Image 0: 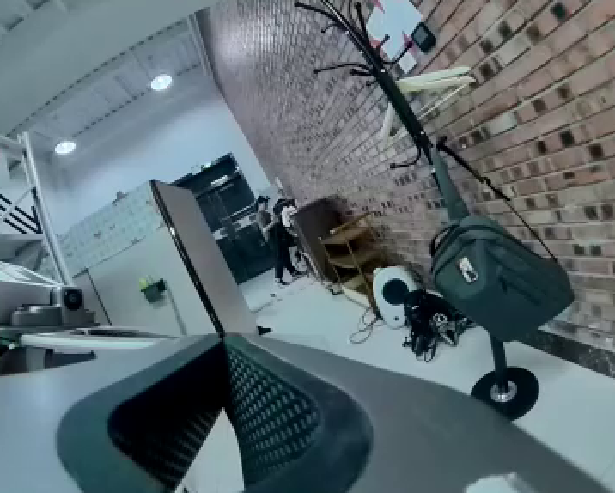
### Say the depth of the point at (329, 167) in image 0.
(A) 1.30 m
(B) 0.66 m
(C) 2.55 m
(C) 2.55 m

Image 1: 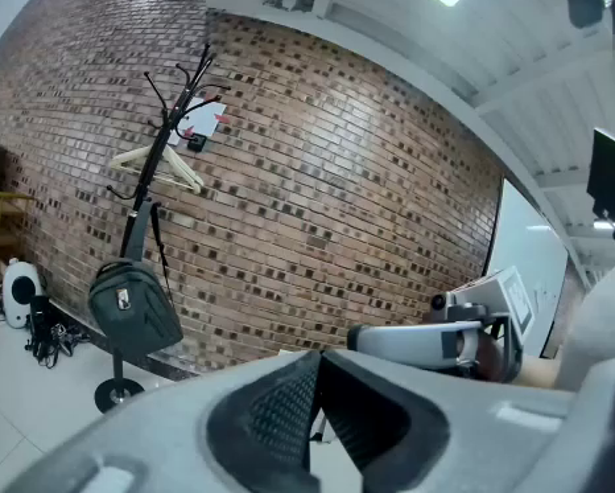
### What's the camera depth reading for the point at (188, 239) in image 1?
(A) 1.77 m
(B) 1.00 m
(B) 1.00 m

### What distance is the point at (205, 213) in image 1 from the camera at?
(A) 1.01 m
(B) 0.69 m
(A) 1.01 m

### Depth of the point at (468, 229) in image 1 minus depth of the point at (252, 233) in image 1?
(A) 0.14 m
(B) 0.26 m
(B) 0.26 m

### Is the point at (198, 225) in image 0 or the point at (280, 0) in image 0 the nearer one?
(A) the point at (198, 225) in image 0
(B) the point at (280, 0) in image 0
(B) the point at (280, 0) in image 0

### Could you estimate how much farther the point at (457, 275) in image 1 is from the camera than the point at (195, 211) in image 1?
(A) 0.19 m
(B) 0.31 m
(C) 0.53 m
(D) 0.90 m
(B) 0.31 m

